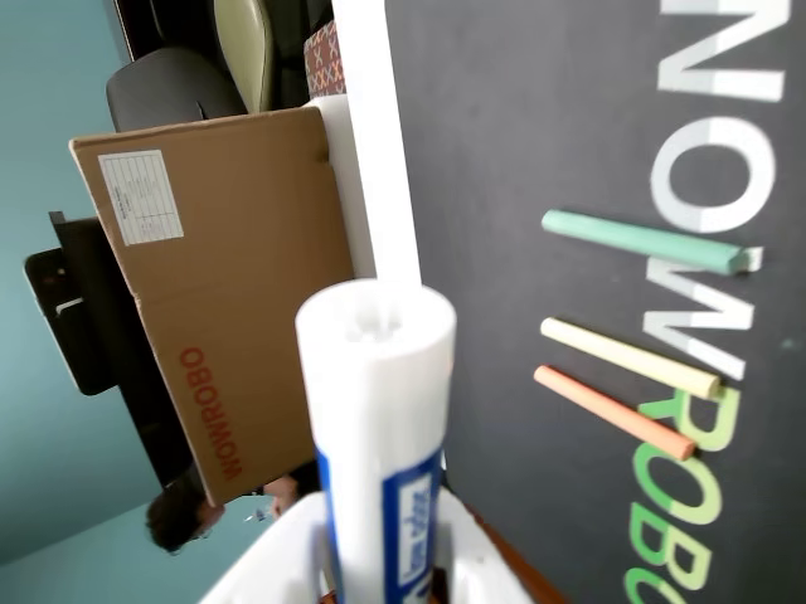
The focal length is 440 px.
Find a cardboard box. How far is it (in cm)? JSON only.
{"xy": [208, 290], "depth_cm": 42.4}
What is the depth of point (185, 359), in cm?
42.9
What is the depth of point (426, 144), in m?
0.282
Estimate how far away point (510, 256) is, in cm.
24.6
